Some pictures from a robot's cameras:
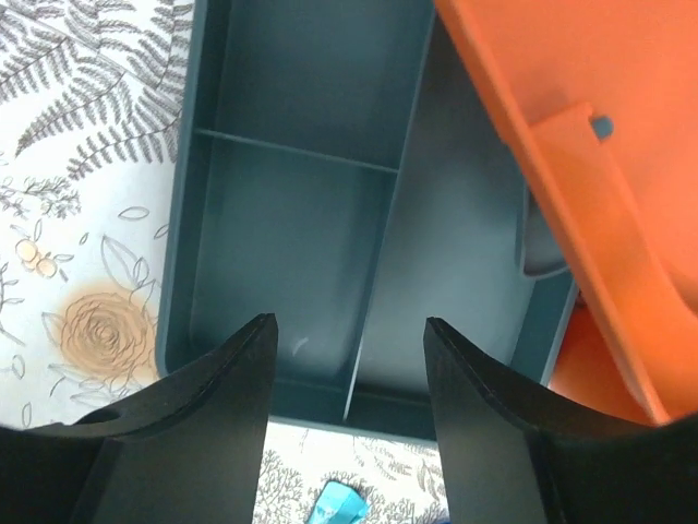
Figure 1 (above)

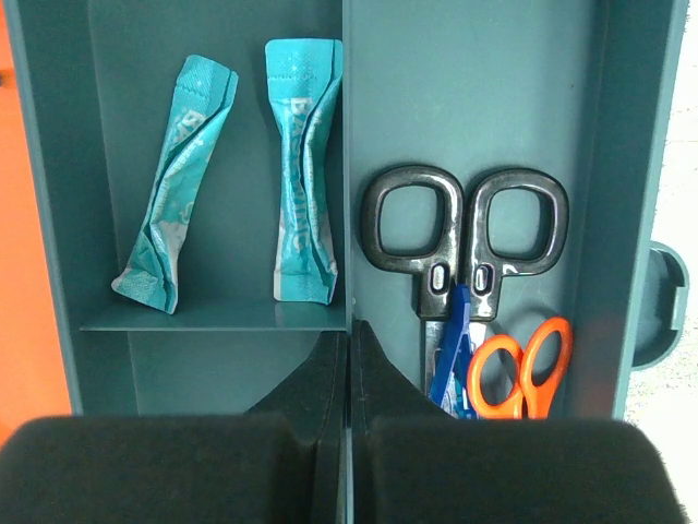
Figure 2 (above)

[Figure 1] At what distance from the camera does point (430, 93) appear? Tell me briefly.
0.187 meters from the camera.
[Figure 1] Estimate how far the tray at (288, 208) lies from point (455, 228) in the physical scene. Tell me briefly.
Somewhere around 0.071 meters.
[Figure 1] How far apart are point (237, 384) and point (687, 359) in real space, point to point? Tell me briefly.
I get 0.098 meters.
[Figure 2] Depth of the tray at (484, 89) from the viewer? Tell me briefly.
Somewhere near 0.137 meters.
